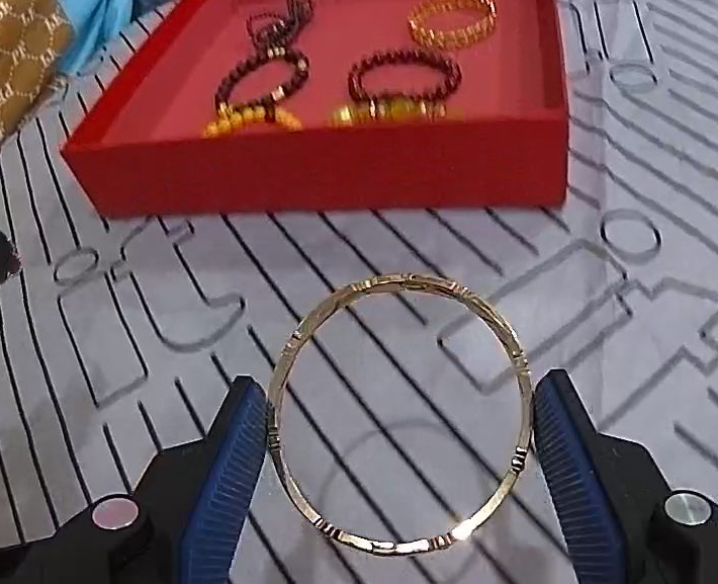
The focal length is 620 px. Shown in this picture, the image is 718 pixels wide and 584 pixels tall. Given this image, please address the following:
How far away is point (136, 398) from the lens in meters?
0.246

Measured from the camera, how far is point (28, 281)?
30.3cm

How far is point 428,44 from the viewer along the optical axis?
14.19 inches

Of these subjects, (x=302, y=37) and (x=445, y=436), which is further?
(x=302, y=37)

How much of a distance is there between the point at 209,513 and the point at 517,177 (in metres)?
0.201

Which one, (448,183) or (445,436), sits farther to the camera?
(448,183)

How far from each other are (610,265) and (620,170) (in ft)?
0.187

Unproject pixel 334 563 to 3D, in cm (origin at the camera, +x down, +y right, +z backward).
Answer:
(8.8, -0.9, -19.0)

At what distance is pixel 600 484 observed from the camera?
3.28 inches

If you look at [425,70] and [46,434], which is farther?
[425,70]

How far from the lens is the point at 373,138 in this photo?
244mm

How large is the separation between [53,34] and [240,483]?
0.477 metres

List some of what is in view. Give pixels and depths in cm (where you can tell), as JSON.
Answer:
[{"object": "thin gold bangle", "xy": [398, 412]}, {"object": "gold band bracelet", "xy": [450, 22]}, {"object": "red tray", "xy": [319, 173], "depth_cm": 26.6}]

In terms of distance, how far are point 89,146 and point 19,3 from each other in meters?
0.238

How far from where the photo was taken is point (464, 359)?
22.5 centimetres

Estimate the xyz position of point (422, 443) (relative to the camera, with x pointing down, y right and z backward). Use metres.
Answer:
(0.052, 0.021, -0.209)

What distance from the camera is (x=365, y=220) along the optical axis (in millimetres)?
278

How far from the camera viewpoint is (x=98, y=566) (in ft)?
0.227
